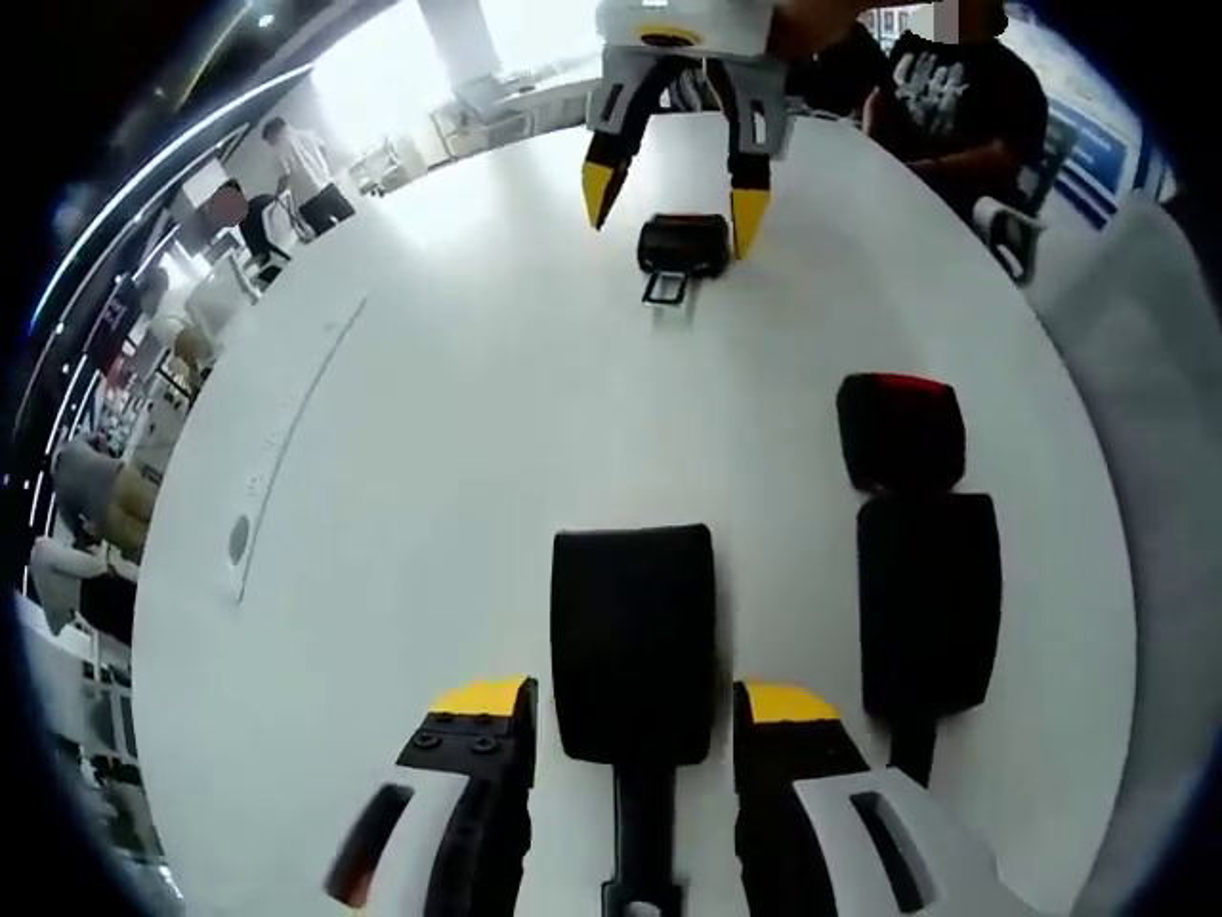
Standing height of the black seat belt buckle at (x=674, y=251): 1.2 inches
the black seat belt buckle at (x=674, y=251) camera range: 7.7 inches
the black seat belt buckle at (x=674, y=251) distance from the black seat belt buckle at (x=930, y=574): 7.8 inches
